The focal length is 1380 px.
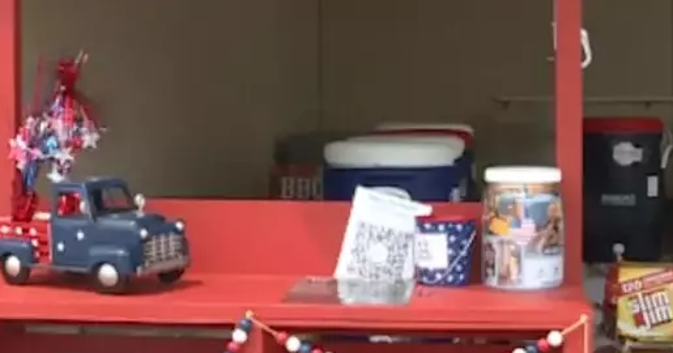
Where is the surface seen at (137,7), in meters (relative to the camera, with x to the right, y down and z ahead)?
(-0.34, -0.29, 2.37)

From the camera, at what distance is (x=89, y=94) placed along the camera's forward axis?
2.12 meters

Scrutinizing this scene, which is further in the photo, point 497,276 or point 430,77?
point 430,77

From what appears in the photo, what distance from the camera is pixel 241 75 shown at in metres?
3.11

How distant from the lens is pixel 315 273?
1712 mm

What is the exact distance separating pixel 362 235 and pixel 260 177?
163 cm

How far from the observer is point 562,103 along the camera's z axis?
1.67 m

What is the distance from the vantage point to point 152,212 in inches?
66.7

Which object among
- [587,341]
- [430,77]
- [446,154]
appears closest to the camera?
[587,341]

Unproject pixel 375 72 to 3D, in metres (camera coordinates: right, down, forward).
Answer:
(0.11, -0.30, 4.05)

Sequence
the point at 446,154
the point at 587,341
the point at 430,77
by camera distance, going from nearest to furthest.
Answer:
1. the point at 587,341
2. the point at 446,154
3. the point at 430,77

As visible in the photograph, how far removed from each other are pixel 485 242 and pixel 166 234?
0.38 m

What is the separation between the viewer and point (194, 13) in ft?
8.94

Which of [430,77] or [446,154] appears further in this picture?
[430,77]

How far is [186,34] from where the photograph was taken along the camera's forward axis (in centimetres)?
266

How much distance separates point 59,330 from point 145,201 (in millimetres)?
195

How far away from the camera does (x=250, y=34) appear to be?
10.5 feet

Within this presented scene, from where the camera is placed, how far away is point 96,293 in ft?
5.17

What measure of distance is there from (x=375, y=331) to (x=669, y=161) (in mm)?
2331

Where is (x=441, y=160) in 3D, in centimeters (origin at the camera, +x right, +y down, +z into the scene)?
(15, -2, 194)

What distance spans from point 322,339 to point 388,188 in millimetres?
232

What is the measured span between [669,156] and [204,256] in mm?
2158

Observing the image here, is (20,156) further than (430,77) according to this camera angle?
No
